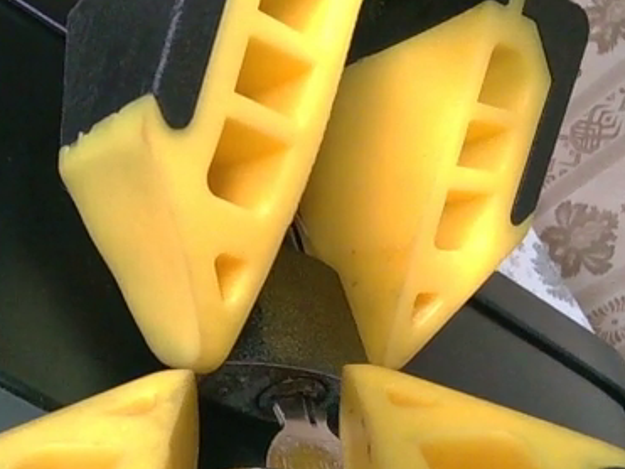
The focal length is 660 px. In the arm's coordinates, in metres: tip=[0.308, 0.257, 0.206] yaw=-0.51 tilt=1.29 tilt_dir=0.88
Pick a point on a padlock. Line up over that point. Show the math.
Padlock: pixel (283, 339)
Going straight down, the gripper lands at: (259, 408)
Offset right in the picture ≈ -0.001 m
Offset up in the picture ≈ 0.006 m
Picture right, in the arm's axes = (cos(yaw), sin(yaw)) = (cos(-0.51), sin(-0.51)) = (0.873, -0.488)
Picture up, in the arm's axes = (-sin(yaw), cos(yaw)) = (0.488, 0.873)
Move = offset right · picture right + offset up · picture up = -0.001 · (0.873, -0.488) + 0.006 · (0.488, 0.873) = (0.002, 0.006) m
Target = tip + move = (0.308, 0.257) + (0.002, 0.006) = (0.310, 0.263) m
Length of the move = √(0.002² + 0.006²) = 0.006 m
Already lined up (within 0.02 m)? 0.006 < 0.02, so yes
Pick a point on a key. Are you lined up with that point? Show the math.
Key: pixel (304, 441)
Going straight down, the gripper lands at: (259, 408)
Offset right in the picture ≈ 0.005 m
Offset up in the picture ≈ -0.005 m
Picture right, in the arm's axes = (cos(yaw), sin(yaw)) = (cos(-0.51), sin(-0.51)) = (0.873, -0.488)
Picture up, in the arm's axes = (-sin(yaw), cos(yaw)) = (0.488, 0.873)
Move = offset right · picture right + offset up · picture up = 0.005 · (0.873, -0.488) + (-0.005) · (0.488, 0.873) = (0.002, -0.007) m
Target = tip + move = (0.308, 0.257) + (0.002, -0.007) = (0.310, 0.250) m
Length of the move = √(0.002² + (-0.007)²) = 0.007 m
Lined up (within 0.02 m)? 0.007 < 0.02, so yes
